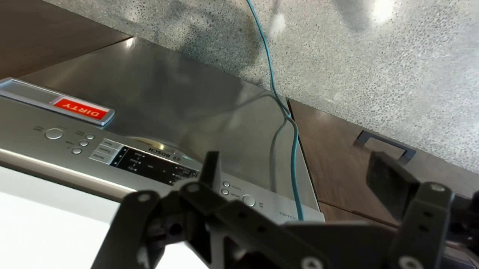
The red label at (65, 104) is fixed in place; which horizontal direction should the dark display at (139, 163) be shifted to reach it?
Options: left | right
Answer:
left
camera frame: the location of the handle at (365, 135) relative to the dark display at (139, 163), as left/right, up/down, forward/back distances?
Options: 577 millimeters right, 40 millimeters down, 542 millimeters forward | 577 millimeters left, 40 millimeters down, 542 millimeters forward | 577 millimeters left, 40 millimeters up, 542 millimeters forward | 577 millimeters right, 40 millimeters up, 542 millimeters forward
Answer:
577 millimeters right, 40 millimeters up, 542 millimeters forward
For reaching the red label at (65, 104), does the dark display at (139, 163) go up or down in the picture?
Options: down | up
Answer:
up
Does moving the handle at (365, 135) to where the red label at (65, 104) is mean moving it farther from the camera or closer to the camera?
Options: closer | farther
Answer:
closer
